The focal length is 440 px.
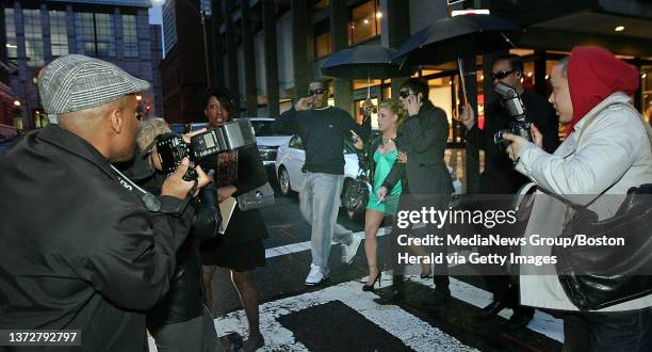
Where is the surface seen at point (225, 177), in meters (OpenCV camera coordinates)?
(-0.77, 0.01, 3.39)

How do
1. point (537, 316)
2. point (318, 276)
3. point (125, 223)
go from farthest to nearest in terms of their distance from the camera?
point (318, 276)
point (537, 316)
point (125, 223)

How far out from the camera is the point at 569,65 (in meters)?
2.03

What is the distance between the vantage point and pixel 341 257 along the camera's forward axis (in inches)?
242

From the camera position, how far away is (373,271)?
191 inches

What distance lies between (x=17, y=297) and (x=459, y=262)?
5057 mm

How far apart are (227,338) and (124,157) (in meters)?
2.68

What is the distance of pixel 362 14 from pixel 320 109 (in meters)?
16.4

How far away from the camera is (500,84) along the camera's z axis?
2695 millimetres

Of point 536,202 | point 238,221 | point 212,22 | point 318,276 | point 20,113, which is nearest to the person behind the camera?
point 536,202

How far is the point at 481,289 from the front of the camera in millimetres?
4781

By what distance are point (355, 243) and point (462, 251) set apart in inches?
56.7

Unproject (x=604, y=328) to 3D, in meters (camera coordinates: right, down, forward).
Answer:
(1.22, 0.67, 1.94)

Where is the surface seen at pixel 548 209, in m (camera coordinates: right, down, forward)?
(1.09, 0.16, 2.17)

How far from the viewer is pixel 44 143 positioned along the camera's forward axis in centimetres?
139

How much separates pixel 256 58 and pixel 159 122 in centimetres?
2981

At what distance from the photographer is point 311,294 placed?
484cm

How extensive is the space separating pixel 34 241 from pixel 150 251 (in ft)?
1.05

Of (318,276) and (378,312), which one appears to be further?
(318,276)

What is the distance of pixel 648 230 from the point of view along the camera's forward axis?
177 cm

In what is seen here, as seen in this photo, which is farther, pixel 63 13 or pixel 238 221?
pixel 63 13

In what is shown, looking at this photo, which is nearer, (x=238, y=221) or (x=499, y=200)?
(x=238, y=221)

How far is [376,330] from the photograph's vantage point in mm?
3932
